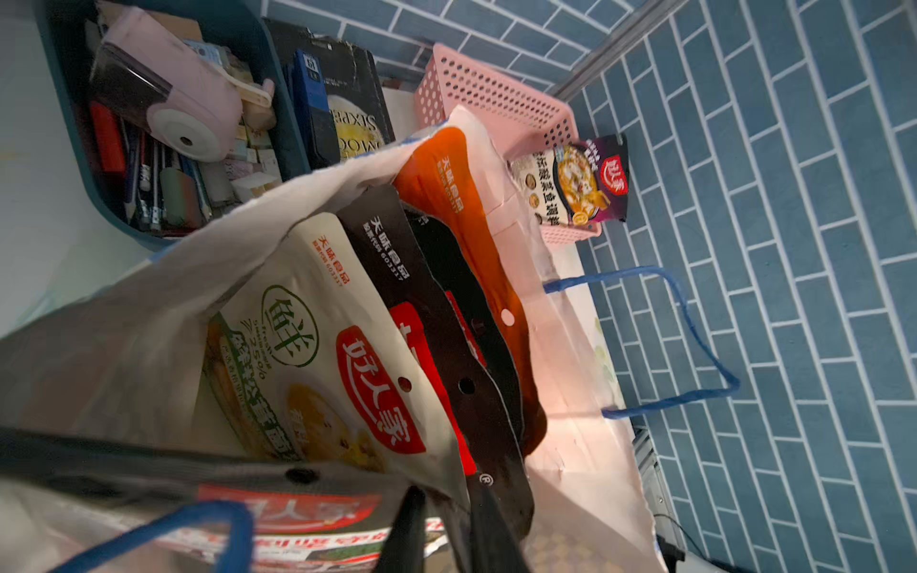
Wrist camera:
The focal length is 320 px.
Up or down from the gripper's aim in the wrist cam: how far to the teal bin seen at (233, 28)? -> Up: 17.6 cm
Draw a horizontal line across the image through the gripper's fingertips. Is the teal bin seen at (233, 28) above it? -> Yes
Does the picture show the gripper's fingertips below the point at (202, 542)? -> No
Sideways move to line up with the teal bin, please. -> Left: 21.7 cm
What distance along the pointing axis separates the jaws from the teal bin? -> 34.7 cm
